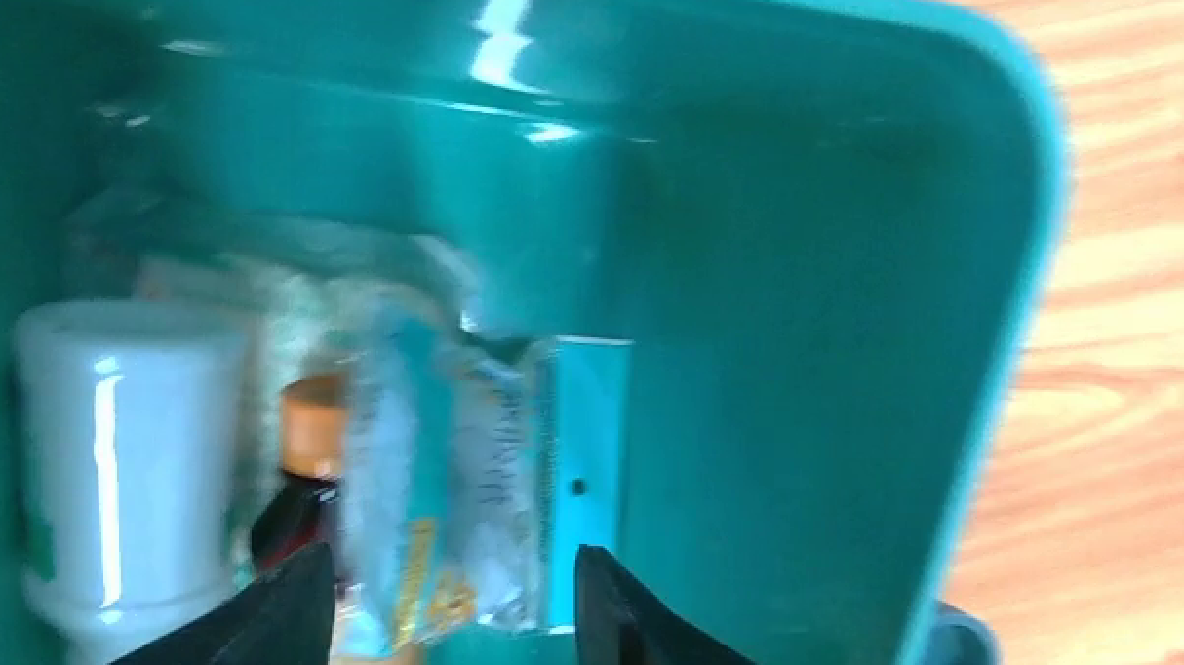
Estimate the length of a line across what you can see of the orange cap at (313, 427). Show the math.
Actual size ≈ 2.2 cm
Edge pixels: (313, 377), (313, 476)
Size in the image = 476 - 377 = 99 px
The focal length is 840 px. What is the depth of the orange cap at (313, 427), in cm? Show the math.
Distance = focal length · actual size / size in the image = 840 · 2.2 / 99 = 18.7 cm
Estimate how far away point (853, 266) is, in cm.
13.5
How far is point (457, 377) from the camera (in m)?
0.182
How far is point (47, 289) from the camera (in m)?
0.179
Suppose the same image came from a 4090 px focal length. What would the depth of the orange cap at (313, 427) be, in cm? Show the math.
Distance = focal length · actual size / size in the image = 4090 · 2.2 / 99 = 90.9 cm
